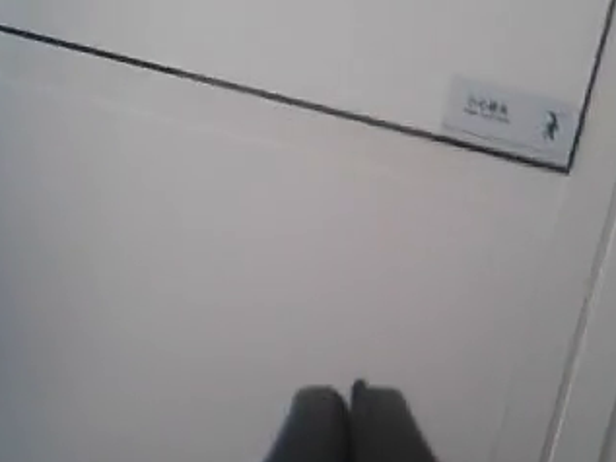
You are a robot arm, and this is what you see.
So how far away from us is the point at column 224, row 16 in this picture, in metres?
Approximately 1.163 m.
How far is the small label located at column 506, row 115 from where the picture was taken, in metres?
Approximately 1.133 m.
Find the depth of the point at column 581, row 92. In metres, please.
Approximately 1.118 m.
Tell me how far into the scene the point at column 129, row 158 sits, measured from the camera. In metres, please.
Approximately 1.186 m.
